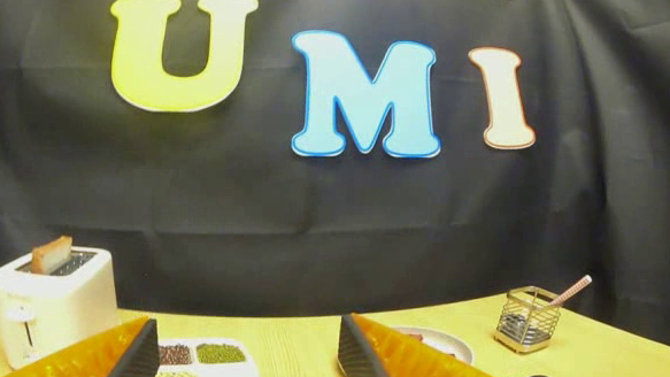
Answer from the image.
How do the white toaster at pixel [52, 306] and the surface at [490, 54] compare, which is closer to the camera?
the white toaster at pixel [52, 306]
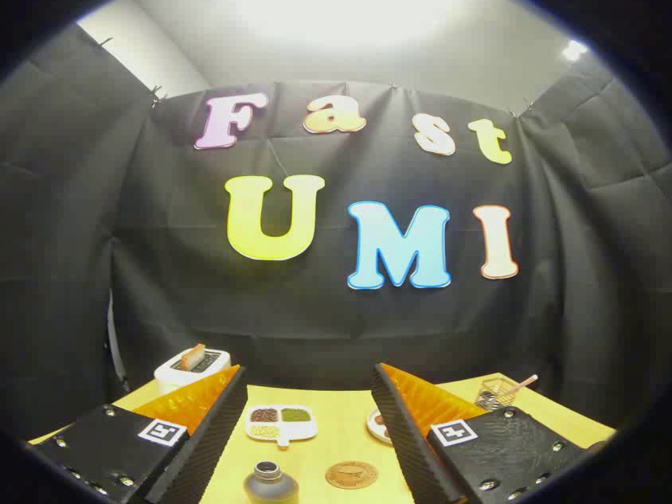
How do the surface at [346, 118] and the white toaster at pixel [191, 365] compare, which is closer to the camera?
the white toaster at pixel [191, 365]
